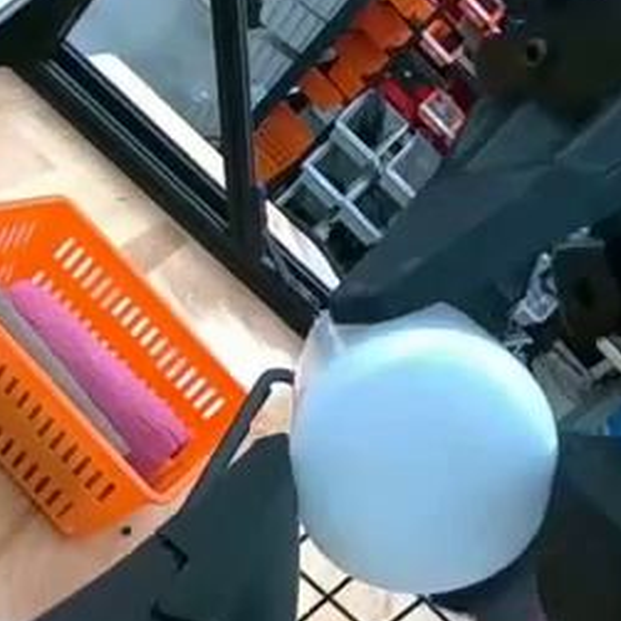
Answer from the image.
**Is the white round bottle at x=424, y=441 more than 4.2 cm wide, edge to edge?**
no

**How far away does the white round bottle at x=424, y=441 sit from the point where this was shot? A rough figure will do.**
The white round bottle at x=424, y=441 has a depth from the camera of 0.09 m.

